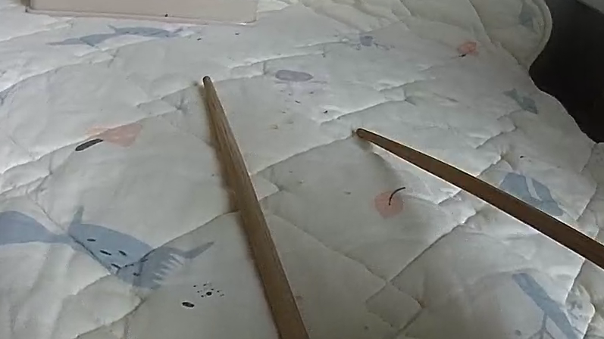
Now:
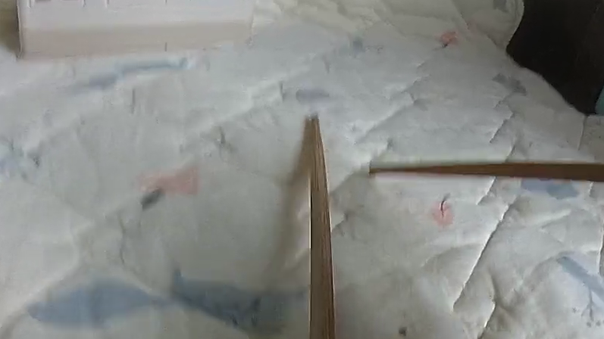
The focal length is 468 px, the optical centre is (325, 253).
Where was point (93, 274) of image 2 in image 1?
[6, 203]
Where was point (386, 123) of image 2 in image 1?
[364, 112]
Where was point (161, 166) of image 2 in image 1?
[110, 118]
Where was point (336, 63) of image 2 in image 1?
[334, 52]
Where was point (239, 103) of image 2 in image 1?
[214, 73]
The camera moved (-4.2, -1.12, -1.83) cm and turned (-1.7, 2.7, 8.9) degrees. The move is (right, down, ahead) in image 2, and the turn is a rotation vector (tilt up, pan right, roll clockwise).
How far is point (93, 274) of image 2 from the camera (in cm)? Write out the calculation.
In image 1: (6, 203)
Lens distortion: too large to triangulate
Depth by eye ≈ 15.6 cm
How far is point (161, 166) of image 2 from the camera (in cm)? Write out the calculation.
In image 1: (110, 118)
Lens distortion: too large to triangulate
Depth by eye ≈ 20.9 cm
